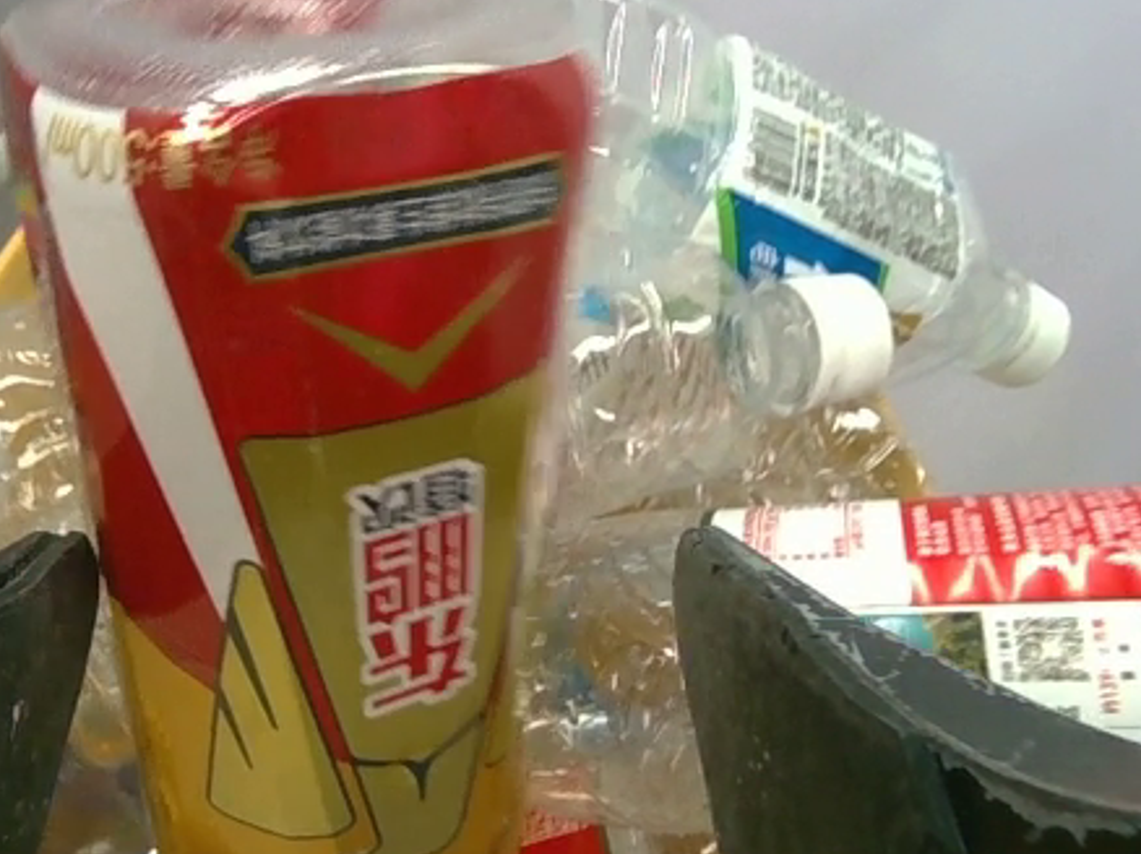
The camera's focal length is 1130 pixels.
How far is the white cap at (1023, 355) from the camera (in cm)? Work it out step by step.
Physical size ≈ 2.9 cm
Edges: (1006, 387), (1056, 298)
Size in pixels = √((1056 − 1006)² + (387 − 298)²) = 102 px
Depth = focal length × physical size ÷ size in pixels = 1130 × 2.9 ÷ 102 = 32.1 cm
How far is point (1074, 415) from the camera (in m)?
0.52
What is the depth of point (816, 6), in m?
0.49
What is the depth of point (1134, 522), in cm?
18.9
